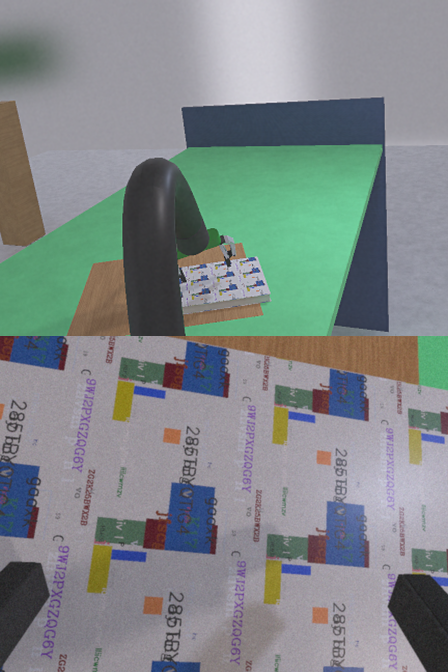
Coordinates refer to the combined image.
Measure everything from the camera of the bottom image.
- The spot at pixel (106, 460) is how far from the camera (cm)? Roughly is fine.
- ~11 centimeters
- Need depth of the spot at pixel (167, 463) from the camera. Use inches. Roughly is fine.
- ~4 inches
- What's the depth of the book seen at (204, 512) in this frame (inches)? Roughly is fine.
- ~4 inches
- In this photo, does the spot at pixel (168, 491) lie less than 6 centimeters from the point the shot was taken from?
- No
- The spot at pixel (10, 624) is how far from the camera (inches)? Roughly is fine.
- ~3 inches
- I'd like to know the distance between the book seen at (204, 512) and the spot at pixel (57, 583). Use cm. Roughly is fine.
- ~5 centimeters
